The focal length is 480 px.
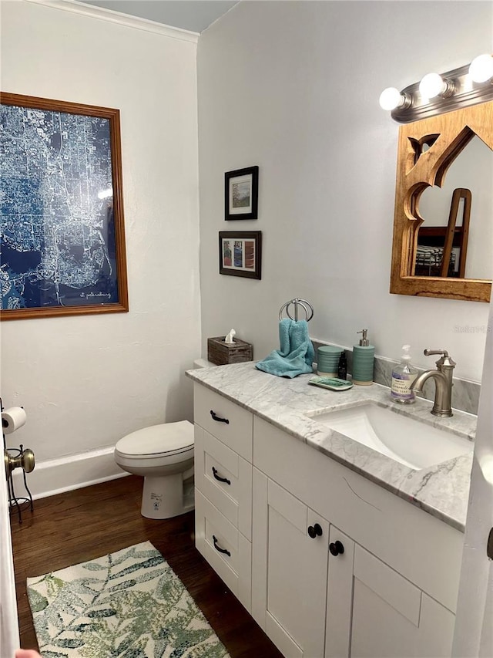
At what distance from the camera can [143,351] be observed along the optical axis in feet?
9.82

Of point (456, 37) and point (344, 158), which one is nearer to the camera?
point (456, 37)

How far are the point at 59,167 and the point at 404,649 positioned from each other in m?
2.56

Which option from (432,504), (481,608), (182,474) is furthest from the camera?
(182,474)

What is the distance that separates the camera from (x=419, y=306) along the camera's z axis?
171 cm

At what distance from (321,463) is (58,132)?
222 centimetres

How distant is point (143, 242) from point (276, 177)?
967 mm

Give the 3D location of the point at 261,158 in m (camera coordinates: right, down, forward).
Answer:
(0.08, -0.85, 2.42)

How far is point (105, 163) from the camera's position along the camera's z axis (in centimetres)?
271

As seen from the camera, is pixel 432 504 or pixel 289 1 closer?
pixel 432 504

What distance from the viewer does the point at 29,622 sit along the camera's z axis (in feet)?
6.00

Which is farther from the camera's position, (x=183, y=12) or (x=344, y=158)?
(x=183, y=12)

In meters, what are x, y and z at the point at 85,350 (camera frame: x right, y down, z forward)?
(-0.93, 0.12, 2.80)

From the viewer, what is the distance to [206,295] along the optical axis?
121 inches

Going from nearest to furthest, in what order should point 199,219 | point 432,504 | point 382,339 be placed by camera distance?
point 432,504
point 382,339
point 199,219

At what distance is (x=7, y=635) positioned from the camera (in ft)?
2.05

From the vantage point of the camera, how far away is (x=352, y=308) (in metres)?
1.99

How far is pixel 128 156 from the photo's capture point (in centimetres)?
277

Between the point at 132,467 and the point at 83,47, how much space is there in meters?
2.19

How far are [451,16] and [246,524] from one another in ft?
5.95

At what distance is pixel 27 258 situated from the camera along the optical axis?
100.0 inches

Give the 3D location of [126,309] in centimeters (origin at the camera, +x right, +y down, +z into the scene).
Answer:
(-71, -11, 288)

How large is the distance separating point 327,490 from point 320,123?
1.50 m
